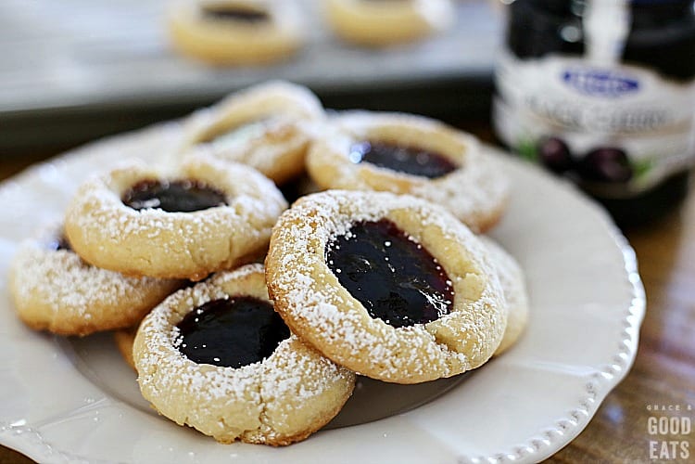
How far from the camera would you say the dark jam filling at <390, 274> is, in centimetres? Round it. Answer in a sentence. It's about 25 cm away.
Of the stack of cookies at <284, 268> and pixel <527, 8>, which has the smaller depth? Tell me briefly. Closer: the stack of cookies at <284, 268>
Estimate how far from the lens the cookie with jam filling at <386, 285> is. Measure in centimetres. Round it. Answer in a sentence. It's 25 cm away.
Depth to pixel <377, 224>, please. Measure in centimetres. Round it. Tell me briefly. 27 cm or so.
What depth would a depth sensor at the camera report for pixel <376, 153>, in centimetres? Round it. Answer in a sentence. The camera is 31 cm from pixel <376, 153>.
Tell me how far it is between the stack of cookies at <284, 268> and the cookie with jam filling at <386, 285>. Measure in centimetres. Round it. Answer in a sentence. I'd say 2 cm.
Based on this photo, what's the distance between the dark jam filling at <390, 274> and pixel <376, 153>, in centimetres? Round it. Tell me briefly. Approximately 6 cm.
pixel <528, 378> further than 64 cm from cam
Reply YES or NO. NO
